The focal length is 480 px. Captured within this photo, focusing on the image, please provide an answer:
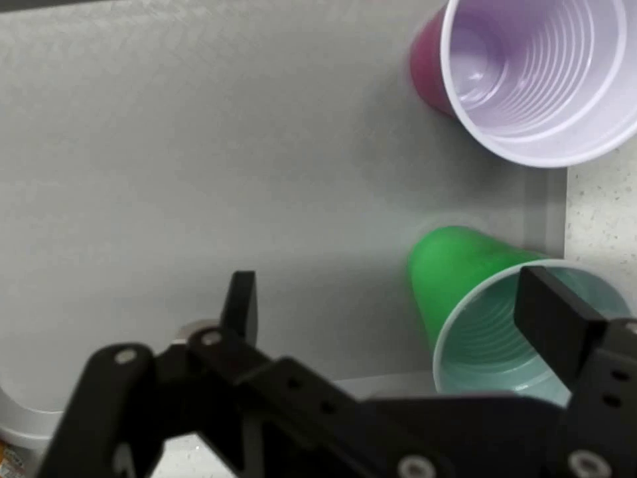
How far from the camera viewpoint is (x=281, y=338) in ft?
1.117

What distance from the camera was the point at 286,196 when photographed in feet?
1.022

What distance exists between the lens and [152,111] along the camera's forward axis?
0.291m

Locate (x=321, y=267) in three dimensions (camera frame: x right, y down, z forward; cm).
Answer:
(0.2, 1.9, 32.7)

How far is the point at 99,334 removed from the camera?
1.086 feet

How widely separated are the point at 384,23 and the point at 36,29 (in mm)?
203

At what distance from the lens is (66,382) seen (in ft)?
1.117

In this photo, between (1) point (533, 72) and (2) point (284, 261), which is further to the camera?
(2) point (284, 261)

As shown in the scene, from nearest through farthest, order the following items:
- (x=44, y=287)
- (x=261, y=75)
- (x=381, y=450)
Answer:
1. (x=381, y=450)
2. (x=261, y=75)
3. (x=44, y=287)

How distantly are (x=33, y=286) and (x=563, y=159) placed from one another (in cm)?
31.9

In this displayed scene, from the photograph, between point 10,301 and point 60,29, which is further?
point 10,301

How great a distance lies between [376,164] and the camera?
309 millimetres

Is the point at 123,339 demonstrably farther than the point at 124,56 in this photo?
Yes

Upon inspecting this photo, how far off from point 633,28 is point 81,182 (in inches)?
11.76

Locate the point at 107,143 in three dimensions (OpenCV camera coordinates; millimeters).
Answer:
(-131, -59, 294)

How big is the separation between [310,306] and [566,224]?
0.592ft

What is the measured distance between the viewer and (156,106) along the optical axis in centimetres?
29.0

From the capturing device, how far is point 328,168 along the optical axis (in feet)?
1.010

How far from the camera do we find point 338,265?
32.7 centimetres

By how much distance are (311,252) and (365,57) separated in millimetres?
127

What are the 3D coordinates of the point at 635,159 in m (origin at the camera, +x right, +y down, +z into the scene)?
(0.204, -0.052, 0.322)

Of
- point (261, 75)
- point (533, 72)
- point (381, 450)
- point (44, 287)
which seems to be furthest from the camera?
point (44, 287)

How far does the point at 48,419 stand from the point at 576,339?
35.7cm
